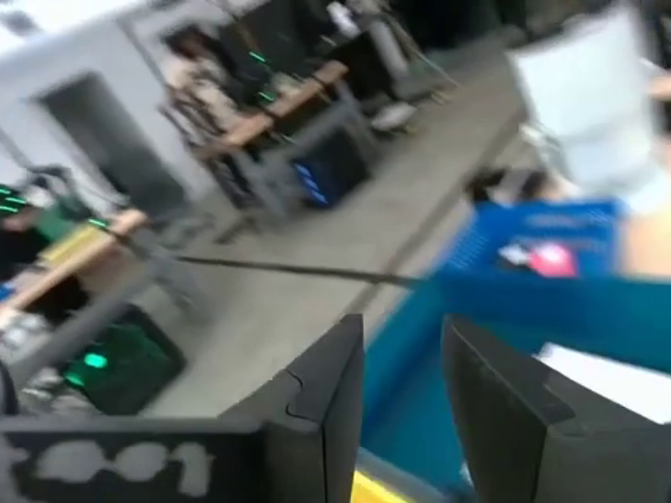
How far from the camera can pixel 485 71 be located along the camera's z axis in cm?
428.8

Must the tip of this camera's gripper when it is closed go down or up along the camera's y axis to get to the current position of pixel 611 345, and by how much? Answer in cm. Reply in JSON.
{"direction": "down", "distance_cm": 5.2}

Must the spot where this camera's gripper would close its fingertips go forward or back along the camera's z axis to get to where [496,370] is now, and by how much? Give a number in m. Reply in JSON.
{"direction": "back", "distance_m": 0.035}

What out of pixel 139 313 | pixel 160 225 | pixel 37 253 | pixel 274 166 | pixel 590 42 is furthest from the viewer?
pixel 160 225

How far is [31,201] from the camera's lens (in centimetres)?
283.6

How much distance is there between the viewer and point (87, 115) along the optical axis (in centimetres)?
369.2

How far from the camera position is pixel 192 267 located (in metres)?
4.186

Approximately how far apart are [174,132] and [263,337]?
2.343m

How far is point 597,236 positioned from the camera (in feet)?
1.323

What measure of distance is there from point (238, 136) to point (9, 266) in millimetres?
1585

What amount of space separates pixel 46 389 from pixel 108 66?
8.164 ft

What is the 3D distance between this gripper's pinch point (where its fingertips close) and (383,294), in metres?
2.064

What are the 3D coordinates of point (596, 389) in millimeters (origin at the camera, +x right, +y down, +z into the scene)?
(164, 87, 273)

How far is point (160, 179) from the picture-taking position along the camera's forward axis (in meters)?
3.995

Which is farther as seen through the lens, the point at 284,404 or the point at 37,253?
the point at 37,253

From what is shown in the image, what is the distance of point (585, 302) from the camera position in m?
0.323

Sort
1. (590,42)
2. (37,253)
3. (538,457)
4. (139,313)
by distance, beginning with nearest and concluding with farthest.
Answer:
(538,457) → (590,42) → (139,313) → (37,253)

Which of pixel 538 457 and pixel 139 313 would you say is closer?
pixel 538 457

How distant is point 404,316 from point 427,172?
282.2 centimetres

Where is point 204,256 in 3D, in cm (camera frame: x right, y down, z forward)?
(-118.8, 4.5, 424.1)

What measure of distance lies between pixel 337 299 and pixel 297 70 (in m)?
2.309

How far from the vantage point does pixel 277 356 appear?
2.198 meters

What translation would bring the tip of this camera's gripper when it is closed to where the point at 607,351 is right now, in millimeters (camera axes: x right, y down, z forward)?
(189, 56, 220)

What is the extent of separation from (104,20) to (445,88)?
309.6cm

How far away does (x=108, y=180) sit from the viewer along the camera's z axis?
3833 millimetres

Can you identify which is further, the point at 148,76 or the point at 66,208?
the point at 148,76

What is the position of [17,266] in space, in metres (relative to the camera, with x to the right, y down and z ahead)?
(-1.863, 0.087, 2.766)
